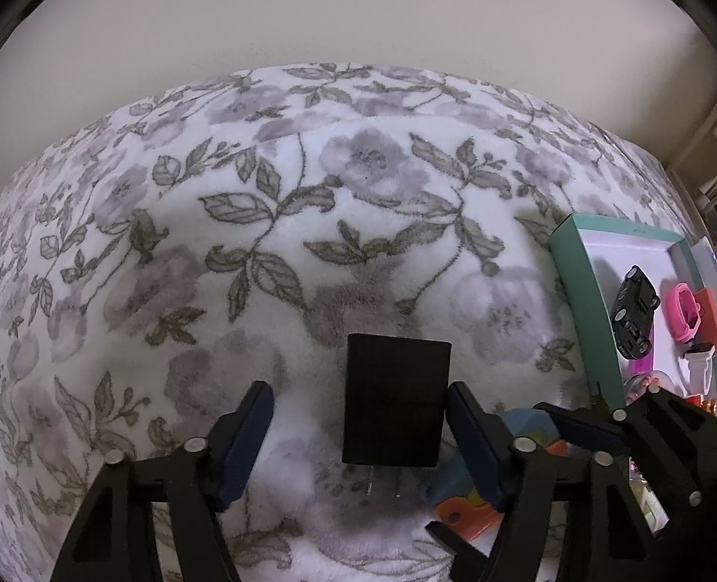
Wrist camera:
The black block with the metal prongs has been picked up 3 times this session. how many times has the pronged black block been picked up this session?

3 times

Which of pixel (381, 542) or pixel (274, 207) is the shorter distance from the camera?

I'd say pixel (381, 542).

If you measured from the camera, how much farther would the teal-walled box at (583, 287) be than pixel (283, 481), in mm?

About 28mm further away.

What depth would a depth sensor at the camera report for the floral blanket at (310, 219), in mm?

Roughly 170mm from the viewpoint.

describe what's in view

A black gripper is over a floral blanket, with a black rectangular block with two metal prongs between its fingers, a blue and orange object beside it, and a box of small toys on the right.

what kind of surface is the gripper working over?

It's over a soft white fabric with a grey and mauve floral print.

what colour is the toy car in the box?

The toy car is black.

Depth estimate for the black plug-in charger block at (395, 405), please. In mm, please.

I'd say 105mm.

